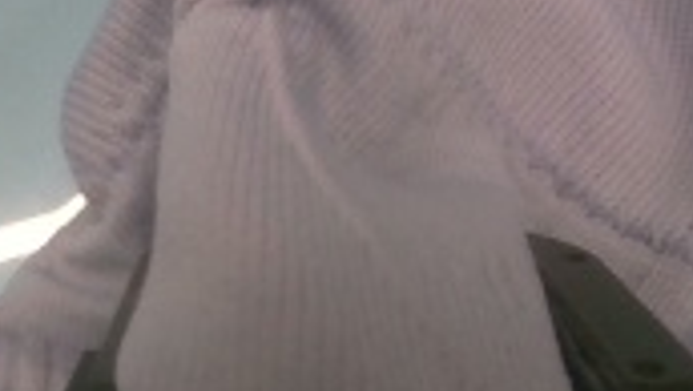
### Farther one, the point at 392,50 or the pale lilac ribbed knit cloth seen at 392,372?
the point at 392,50

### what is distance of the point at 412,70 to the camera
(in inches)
about 3.9 in

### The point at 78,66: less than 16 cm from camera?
yes

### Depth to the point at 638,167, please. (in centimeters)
about 10.7 cm

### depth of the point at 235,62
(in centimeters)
about 9.3 cm

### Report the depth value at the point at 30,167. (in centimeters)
about 11.4 cm

